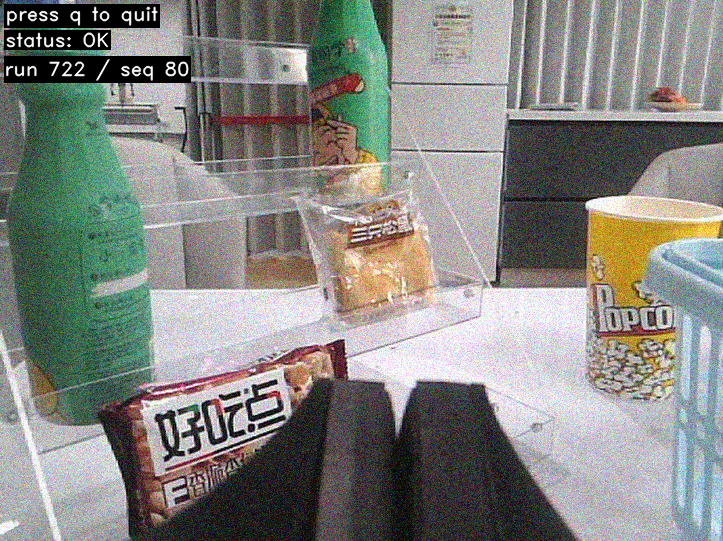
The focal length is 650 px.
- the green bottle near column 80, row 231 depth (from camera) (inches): 12.8
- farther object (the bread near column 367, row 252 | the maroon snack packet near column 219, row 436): bread
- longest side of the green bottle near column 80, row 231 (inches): 7.8
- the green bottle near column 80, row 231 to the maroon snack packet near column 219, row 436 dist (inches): 5.0
